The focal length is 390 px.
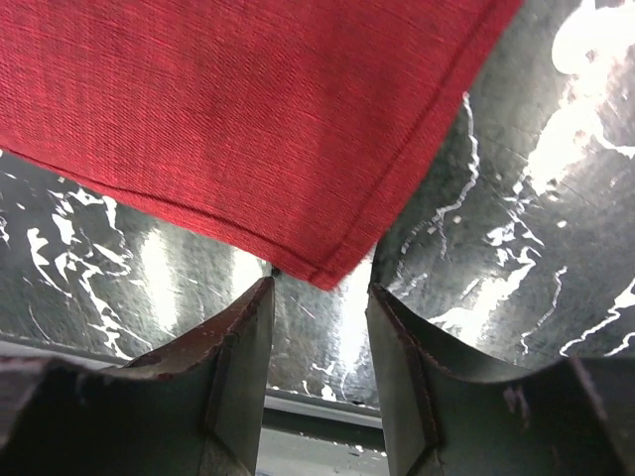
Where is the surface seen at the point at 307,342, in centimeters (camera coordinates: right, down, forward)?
(-0.7, 4.6, 17.7)

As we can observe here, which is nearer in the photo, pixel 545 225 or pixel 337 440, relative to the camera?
pixel 545 225

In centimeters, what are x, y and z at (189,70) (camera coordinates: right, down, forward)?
(-3.7, -4.7, 10.7)

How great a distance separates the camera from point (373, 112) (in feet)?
0.351

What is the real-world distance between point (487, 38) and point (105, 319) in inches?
7.78

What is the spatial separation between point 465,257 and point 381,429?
13.5 centimetres

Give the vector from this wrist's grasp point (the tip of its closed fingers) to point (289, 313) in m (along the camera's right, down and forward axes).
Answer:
(-0.012, 0.011, 0.018)

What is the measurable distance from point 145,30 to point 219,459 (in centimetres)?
10.6

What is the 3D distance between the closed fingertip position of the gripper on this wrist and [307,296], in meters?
0.010

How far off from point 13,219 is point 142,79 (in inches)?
3.82

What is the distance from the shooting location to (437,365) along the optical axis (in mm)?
72

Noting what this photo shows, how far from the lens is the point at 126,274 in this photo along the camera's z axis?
168 mm

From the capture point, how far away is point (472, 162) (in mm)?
113

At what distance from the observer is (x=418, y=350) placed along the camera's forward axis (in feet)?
0.275

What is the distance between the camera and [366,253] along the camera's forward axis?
0.137 metres

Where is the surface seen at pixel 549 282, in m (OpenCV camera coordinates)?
(0.080, 0.014, 0.135)

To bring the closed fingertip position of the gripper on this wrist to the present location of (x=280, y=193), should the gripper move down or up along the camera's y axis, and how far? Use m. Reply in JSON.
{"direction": "up", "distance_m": 0.035}

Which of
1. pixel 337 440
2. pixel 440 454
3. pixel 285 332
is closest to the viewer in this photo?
pixel 440 454

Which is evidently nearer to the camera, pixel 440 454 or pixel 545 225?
pixel 440 454

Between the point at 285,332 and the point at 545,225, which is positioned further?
the point at 285,332

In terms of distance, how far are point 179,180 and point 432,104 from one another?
0.281 ft

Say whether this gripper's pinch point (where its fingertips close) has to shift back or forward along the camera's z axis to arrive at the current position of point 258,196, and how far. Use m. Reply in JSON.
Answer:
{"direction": "back", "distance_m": 0.019}

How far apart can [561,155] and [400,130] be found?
4.6cm

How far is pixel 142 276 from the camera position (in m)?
0.167

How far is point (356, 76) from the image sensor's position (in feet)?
0.335

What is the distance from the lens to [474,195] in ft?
0.392

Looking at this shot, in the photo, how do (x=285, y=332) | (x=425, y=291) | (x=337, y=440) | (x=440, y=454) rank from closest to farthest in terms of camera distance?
(x=440, y=454)
(x=425, y=291)
(x=285, y=332)
(x=337, y=440)
